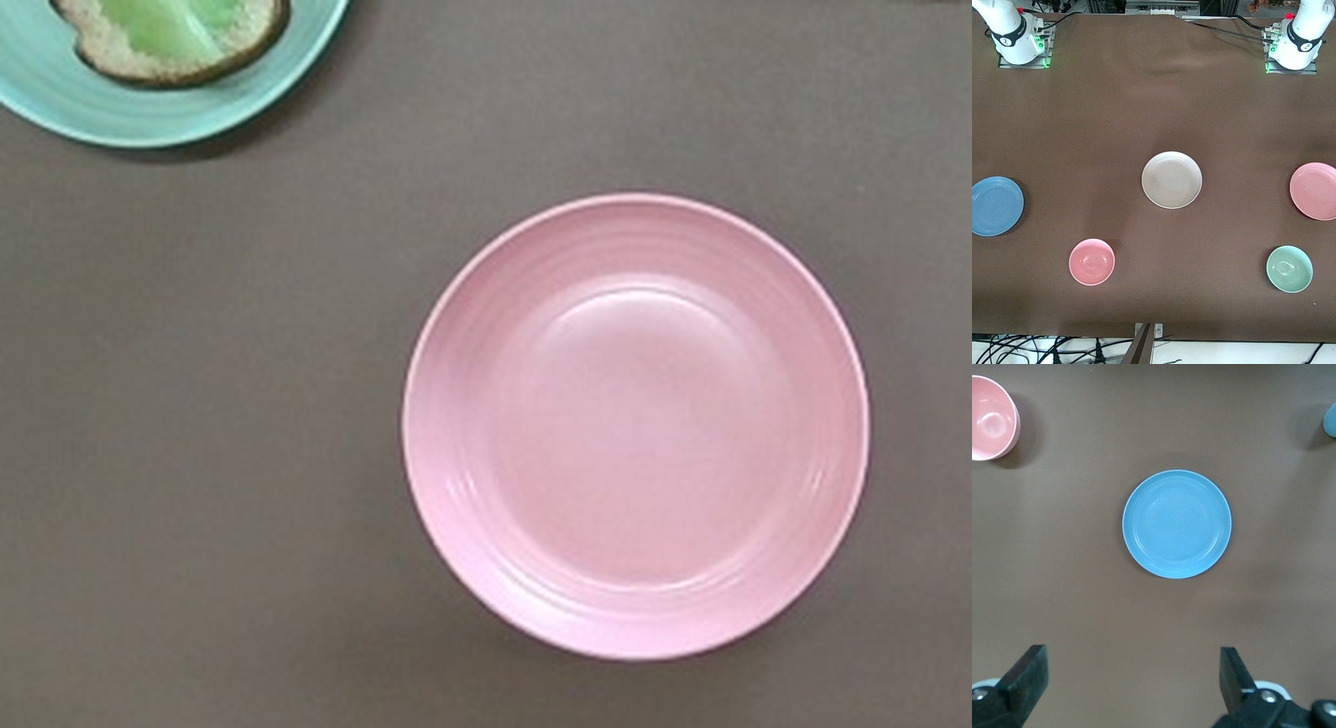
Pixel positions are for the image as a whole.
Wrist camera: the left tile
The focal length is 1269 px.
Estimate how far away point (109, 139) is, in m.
0.54
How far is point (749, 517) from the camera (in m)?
0.56
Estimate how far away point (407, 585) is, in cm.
57.9
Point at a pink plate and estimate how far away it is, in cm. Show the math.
Location: (635, 427)
Opposite edges: (403, 427), (869, 427)
Size in pixels = 869 − 403 = 466 px
Actual size ≈ 20.0 cm
Depth = focal length × actual size ÷ size in pixels = 1269 × 20.0 ÷ 466 = 54.5 cm
